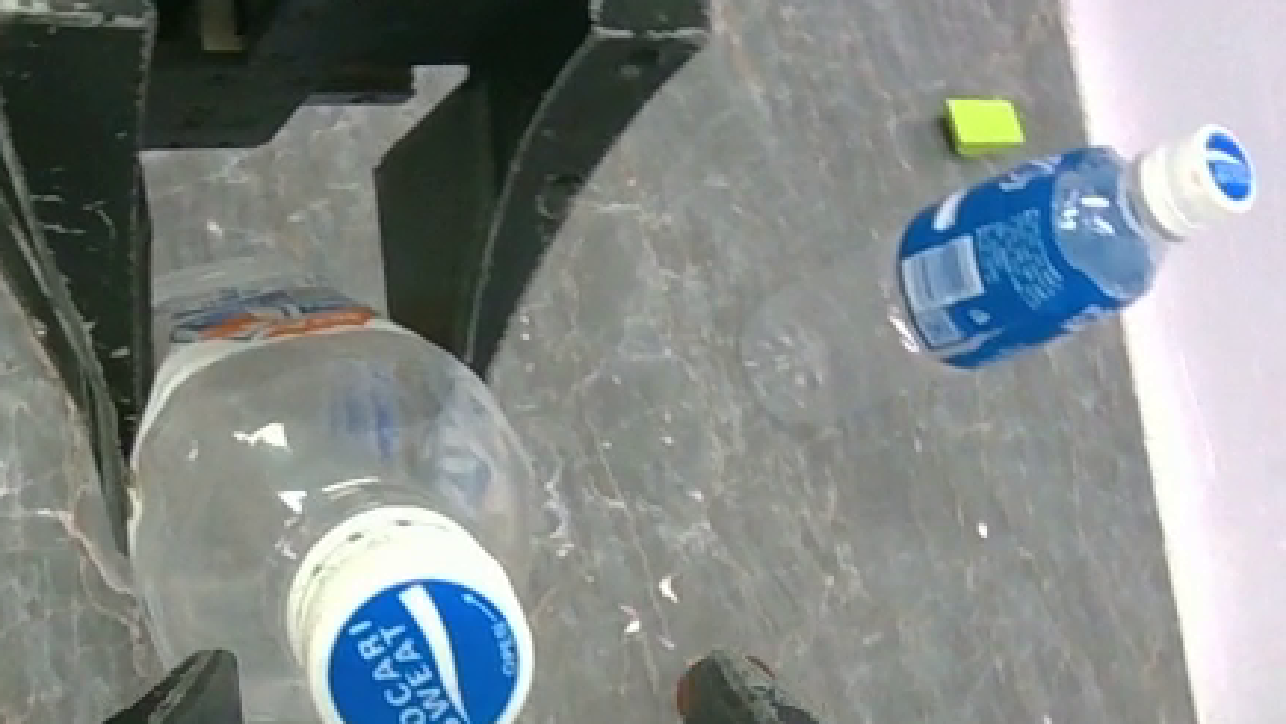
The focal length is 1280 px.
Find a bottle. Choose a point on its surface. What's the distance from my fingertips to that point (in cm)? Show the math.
Where the fingertips would meet: at (462, 674), depth: about 15.0 cm
Bottle: at (1027, 258), depth: about 44.1 cm
Ahead = object depth - fingertip depth = 44.1 - 15.0 = 29.1 cm
Right of the fingertips: about 19.3 cm
Down from the fingertips: about -11.1 cm
Distance = sqrt(ahead^2 + right^2 + down^2) = sqrt(29.1^2 + 19.3^2 + (-11.1)^2) = 36.6 cm
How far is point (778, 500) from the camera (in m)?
0.564
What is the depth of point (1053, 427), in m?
0.675
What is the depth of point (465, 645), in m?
0.164
